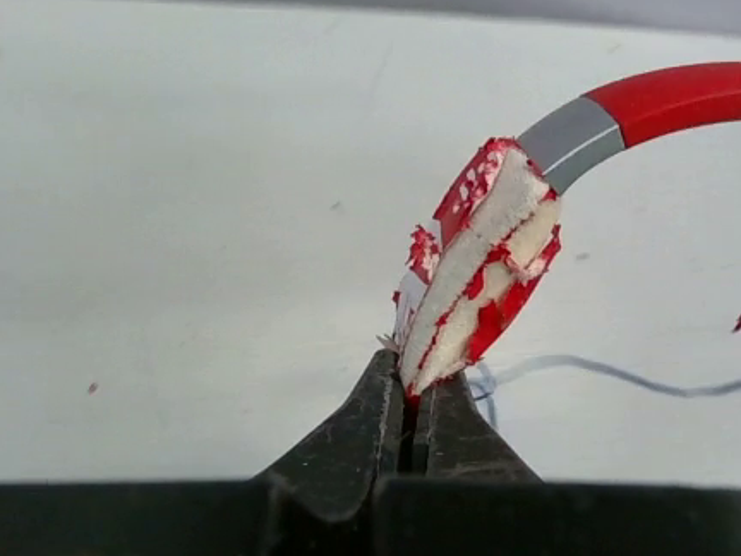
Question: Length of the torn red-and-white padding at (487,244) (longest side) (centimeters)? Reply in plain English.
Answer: I'd put the torn red-and-white padding at (487,244) at 4.0 cm.

